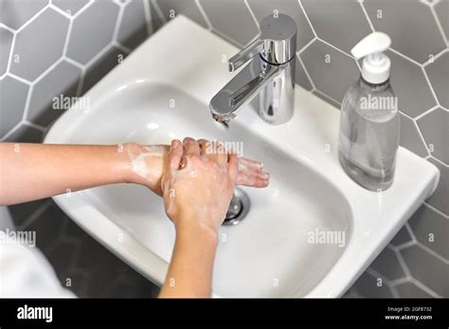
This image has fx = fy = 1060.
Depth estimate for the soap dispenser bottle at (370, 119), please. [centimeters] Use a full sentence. The camera is separated from the soap dispenser bottle at (370, 119) by 115.6 cm.
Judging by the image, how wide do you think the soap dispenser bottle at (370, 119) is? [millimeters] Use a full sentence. A gripper closing on the soap dispenser bottle at (370, 119) needs an opening of about 64 mm.
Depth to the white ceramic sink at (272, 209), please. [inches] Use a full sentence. The white ceramic sink at (272, 209) has a depth from the camera of 51.3 in.
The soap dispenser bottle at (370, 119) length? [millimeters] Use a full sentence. Taking its longest dimension, the soap dispenser bottle at (370, 119) measures about 173 mm.
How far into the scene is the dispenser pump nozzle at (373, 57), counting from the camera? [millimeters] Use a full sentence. From the viewpoint of this photo, the dispenser pump nozzle at (373, 57) is 1089 mm away.
